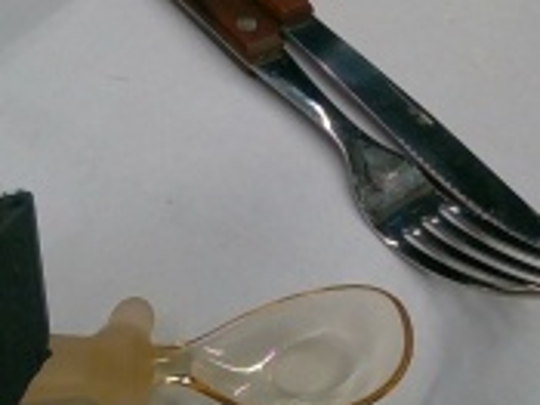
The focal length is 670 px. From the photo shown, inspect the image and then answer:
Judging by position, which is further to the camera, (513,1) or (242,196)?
(513,1)

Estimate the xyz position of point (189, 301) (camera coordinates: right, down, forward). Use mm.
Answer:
(-17, 22, 150)

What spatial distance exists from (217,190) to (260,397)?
0.055 metres

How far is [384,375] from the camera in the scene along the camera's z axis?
0.142 metres

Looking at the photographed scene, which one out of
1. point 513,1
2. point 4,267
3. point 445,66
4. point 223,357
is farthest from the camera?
point 513,1

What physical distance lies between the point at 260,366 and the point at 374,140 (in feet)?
0.224

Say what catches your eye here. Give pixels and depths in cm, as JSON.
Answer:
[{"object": "wood-handled knife", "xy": [396, 119], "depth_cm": 18.2}, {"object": "fork", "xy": [427, 245], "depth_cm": 16.0}, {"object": "amber plastic spoon", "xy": [303, 350], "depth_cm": 14.4}]

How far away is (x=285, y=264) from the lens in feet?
0.517

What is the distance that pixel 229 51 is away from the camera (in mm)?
200

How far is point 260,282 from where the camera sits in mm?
154

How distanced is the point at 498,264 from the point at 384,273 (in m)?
0.028

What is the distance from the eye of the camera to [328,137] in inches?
7.17

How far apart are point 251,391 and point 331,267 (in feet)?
0.119

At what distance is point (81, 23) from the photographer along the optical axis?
0.204 meters

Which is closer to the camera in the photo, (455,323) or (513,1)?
(455,323)

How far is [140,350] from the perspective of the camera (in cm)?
13.1

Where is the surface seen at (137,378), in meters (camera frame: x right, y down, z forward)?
(-0.025, 0.033, 0.129)

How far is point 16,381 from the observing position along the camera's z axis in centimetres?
8.1
